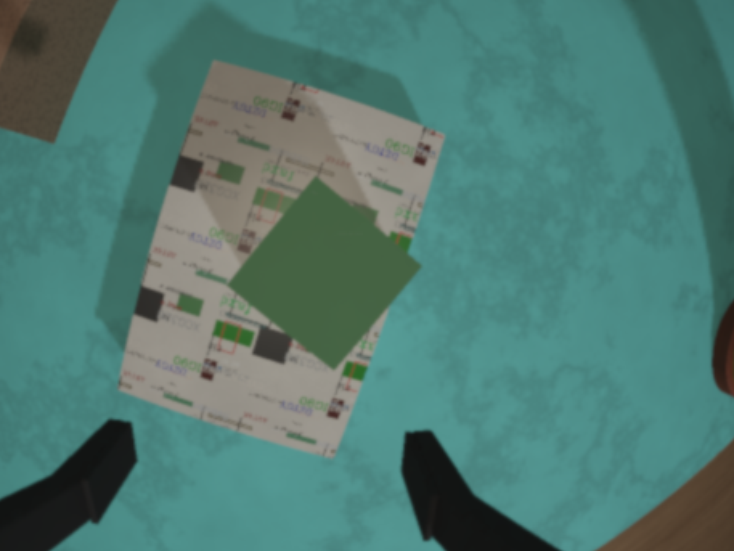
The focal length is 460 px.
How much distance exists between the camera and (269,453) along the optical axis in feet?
0.852

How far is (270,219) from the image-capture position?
21.9cm

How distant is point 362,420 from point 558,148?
20.5 centimetres

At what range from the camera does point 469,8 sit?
0.247m

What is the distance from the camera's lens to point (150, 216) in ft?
0.773

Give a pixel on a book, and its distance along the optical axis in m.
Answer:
[224, 220], 0.216 m

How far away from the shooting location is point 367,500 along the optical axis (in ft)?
0.892

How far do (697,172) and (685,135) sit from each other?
0.029 meters

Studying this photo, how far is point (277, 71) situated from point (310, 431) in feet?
0.649

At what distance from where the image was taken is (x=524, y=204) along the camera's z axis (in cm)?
26.4

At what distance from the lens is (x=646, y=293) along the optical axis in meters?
0.284

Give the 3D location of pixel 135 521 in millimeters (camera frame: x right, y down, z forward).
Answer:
(-153, 168, 253)

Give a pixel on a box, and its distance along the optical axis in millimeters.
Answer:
(12,18), 143 millimeters

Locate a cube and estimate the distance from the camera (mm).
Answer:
[325, 273], 172 mm

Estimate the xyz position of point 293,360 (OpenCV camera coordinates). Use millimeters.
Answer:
(-37, 43, 228)

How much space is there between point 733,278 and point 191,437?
0.422 meters

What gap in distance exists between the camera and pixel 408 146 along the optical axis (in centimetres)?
22.4
